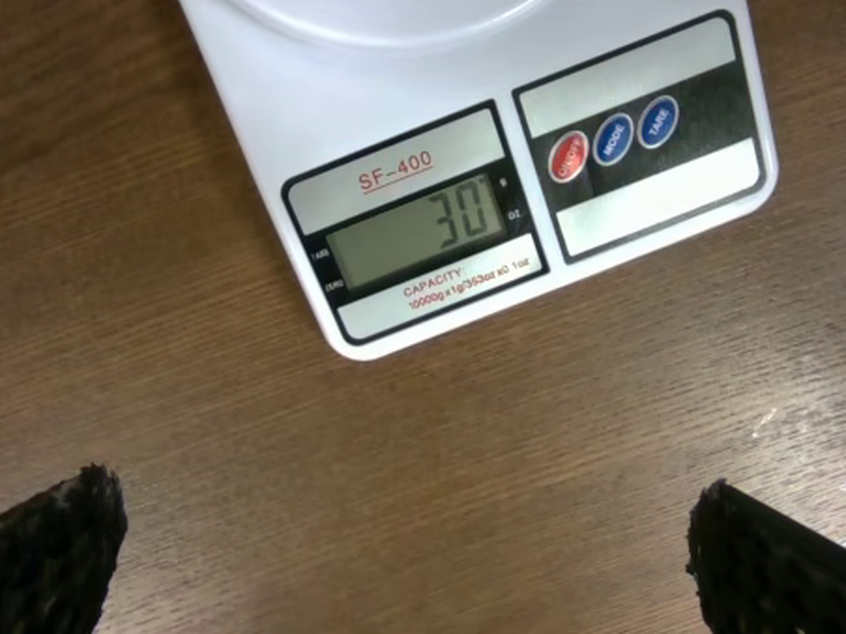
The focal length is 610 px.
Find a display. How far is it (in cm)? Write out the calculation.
Location: (448, 219)
Endpoints: (337, 261), (495, 203)
Apparent span = √((495 - 337)² + (261 - 203)²) = 168 px
Real span ≈ 5.2 cm
Depth = focal length · real span / apparent span = 610 · 5.2 / 168 = 18.9 cm
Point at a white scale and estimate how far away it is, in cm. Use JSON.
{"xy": [498, 111], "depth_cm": 17.9}
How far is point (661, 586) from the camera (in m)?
0.226
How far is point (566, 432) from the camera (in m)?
0.217
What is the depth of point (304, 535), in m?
0.220
